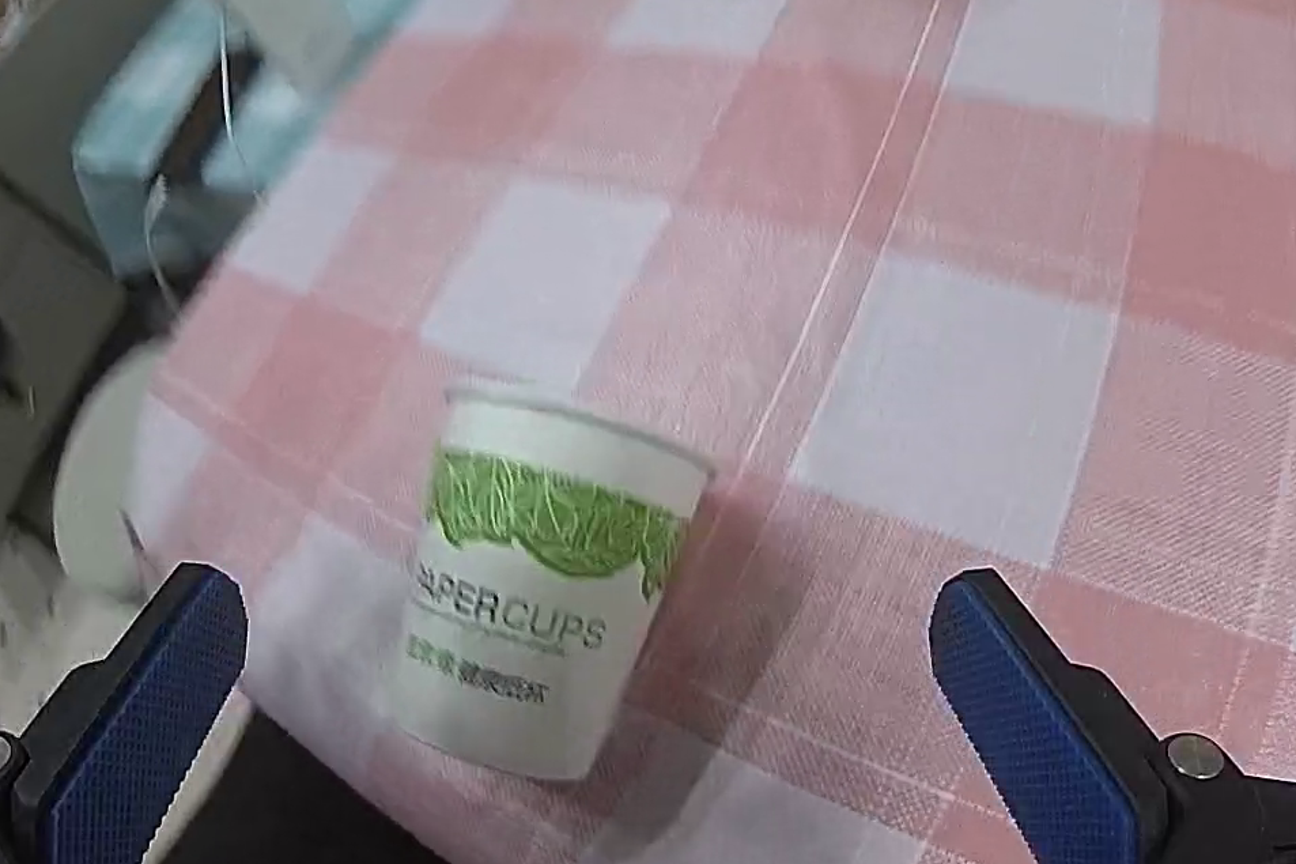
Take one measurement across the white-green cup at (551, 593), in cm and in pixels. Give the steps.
Real size ≈ 5.8 cm
Edge pixels: (418, 545), (648, 629)
Apparent size = sqrt((648 - 418)^2 + (629 - 545)^2) = 245 px
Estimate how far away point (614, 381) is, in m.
0.270
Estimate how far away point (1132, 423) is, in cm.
19.2
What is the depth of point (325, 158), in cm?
40.7
